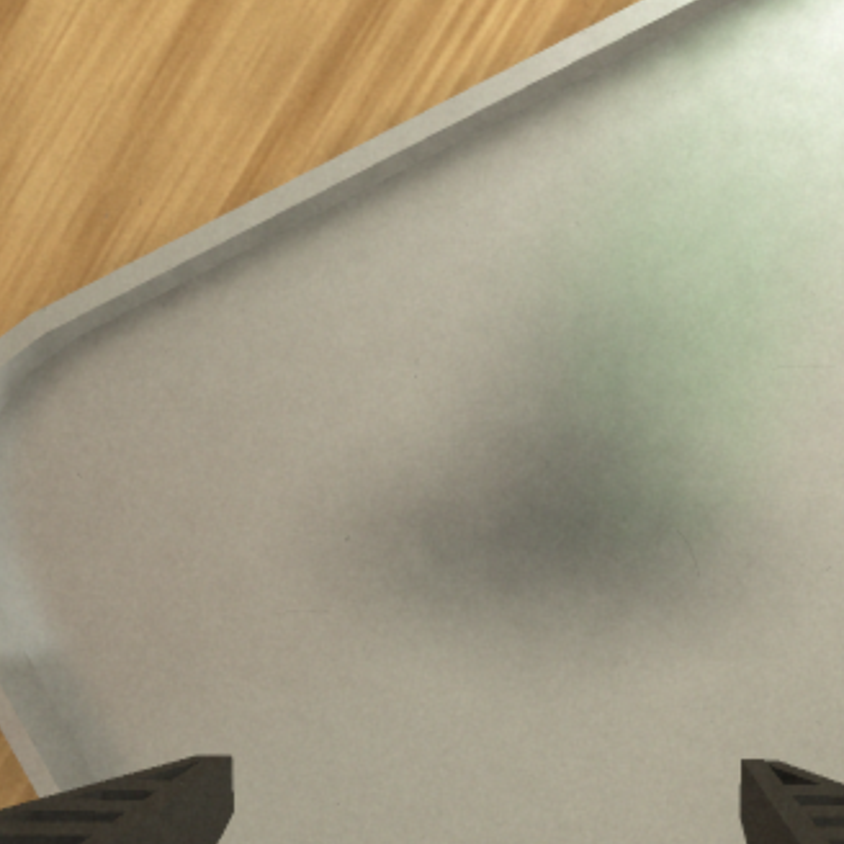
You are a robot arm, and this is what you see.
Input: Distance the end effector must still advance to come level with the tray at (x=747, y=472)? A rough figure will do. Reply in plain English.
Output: The tray is 9 cm ahead.
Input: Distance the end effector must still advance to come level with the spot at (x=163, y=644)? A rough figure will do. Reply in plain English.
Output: The spot at (x=163, y=644) is 9 cm ahead.
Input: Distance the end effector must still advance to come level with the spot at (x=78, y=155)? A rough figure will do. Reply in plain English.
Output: The spot at (x=78, y=155) is 9 cm ahead.
